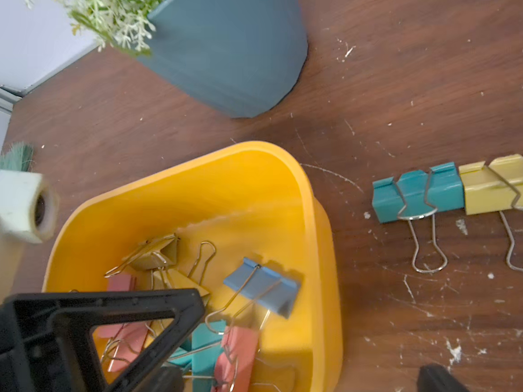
Up or down, going by the wrist camera, to point the end effector at the teal clip at <418, 192>?
up
how far do the fingers have to go forward to get to the teal clip at <418, 192>
11.0 centimetres
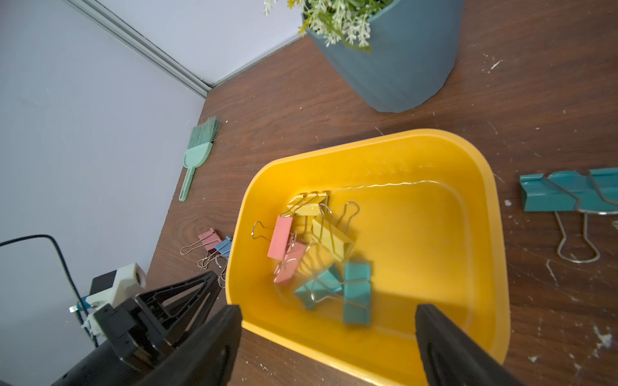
Up or down, going by the wrist camera, to point the end effector at the teal clip at <569, 194>?
up
how far do the fingers have to go forward to get to the grey-blue plant pot at <395, 67>
15.1 centimetres
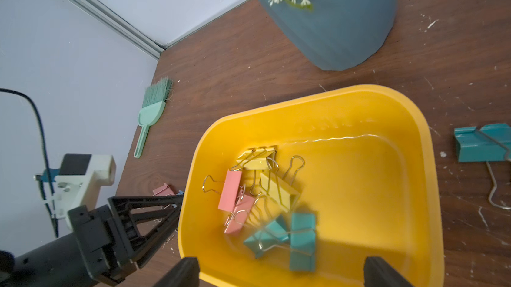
Up or down, going by the wrist camera, to point the end effector at the teal clip at <505, 144>?
up
how far do the fingers have to go forward to get to the teal clip at <505, 144>
7.4 centimetres
